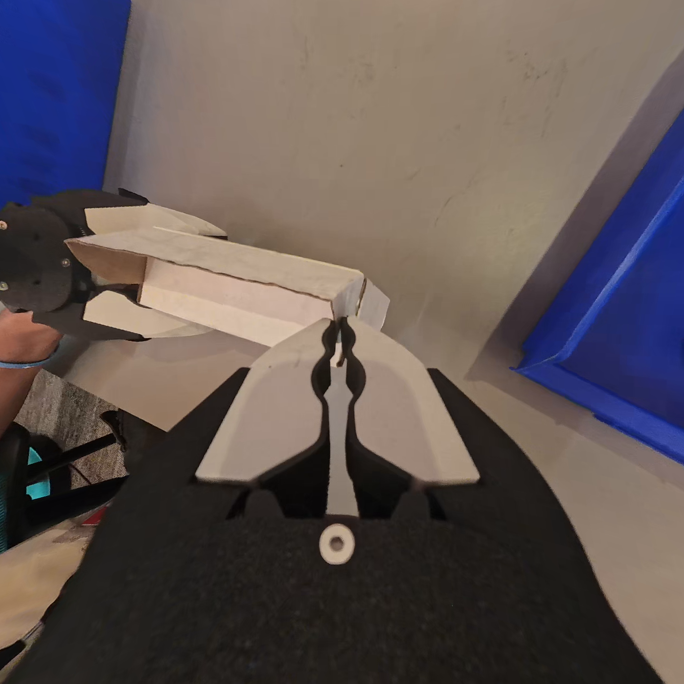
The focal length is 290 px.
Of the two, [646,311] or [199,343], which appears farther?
[199,343]

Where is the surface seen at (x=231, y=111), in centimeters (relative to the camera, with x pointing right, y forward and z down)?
(-11.0, 28.9, -23.0)

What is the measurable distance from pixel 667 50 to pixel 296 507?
467 mm

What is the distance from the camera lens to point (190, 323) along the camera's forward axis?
22.3 cm

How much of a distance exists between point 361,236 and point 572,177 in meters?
0.16

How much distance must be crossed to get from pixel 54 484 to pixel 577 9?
6.656ft

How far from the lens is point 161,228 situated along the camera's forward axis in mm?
196

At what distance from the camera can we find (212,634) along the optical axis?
0.130 ft

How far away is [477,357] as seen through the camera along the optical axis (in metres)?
0.24

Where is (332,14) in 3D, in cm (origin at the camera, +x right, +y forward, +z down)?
(-0.9, 25.8, -29.1)

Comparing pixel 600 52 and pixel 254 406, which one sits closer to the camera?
pixel 254 406

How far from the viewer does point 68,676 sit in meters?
0.04

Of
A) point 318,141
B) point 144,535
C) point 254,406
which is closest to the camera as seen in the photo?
point 144,535

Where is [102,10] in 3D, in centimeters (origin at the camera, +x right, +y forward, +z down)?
(-23.8, 28.8, -33.0)

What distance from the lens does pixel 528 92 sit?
0.731 feet

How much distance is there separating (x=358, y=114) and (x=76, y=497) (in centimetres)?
70.2

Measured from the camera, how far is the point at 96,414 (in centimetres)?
127.0

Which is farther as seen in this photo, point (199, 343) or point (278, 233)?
point (199, 343)

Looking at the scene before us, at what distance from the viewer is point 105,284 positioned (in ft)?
0.75

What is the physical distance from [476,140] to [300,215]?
159 millimetres

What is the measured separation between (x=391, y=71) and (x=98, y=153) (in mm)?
321

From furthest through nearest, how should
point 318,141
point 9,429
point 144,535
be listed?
point 9,429, point 318,141, point 144,535

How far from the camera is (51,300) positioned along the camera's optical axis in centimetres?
20.3
